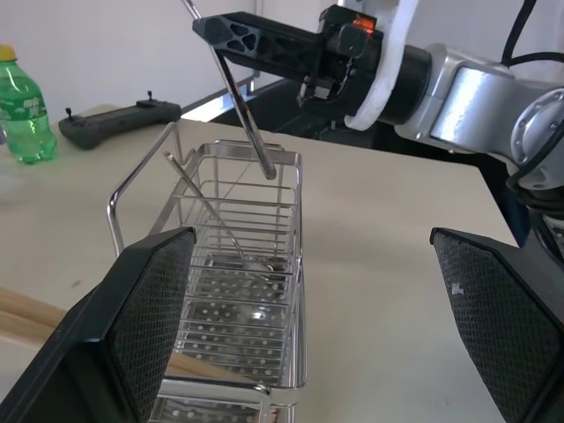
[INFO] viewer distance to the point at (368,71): 177 mm.
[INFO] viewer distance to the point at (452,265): 91 mm.
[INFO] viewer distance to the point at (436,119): 199 mm.
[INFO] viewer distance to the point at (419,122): 199 mm.
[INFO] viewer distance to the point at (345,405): 255 mm.
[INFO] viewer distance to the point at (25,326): 113 mm.
